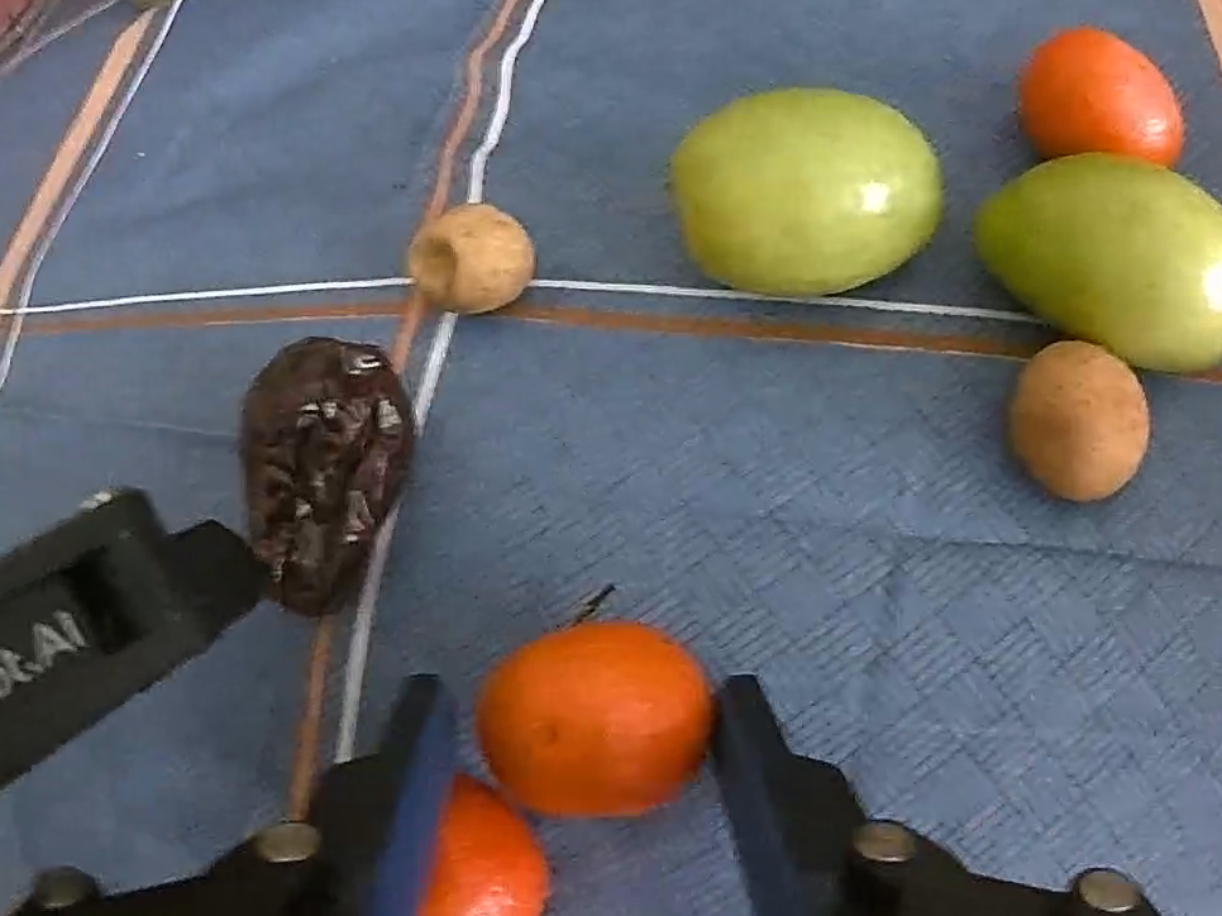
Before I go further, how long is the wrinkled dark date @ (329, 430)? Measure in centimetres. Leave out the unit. 5.3
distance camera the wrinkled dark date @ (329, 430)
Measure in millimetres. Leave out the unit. 139
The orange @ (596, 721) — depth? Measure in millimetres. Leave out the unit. 103
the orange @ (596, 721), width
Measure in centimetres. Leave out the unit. 3.4
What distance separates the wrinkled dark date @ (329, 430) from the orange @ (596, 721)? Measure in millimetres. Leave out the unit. 74
